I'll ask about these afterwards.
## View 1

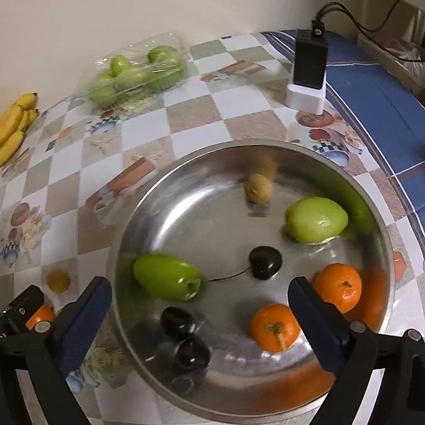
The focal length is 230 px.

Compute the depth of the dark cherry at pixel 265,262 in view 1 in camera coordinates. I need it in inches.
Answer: Approximately 6.6 in
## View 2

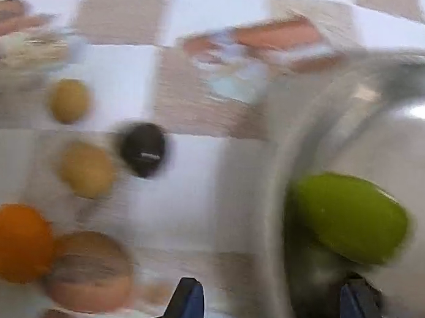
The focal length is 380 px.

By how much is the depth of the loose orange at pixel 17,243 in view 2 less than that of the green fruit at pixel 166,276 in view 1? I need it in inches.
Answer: 1.3 in
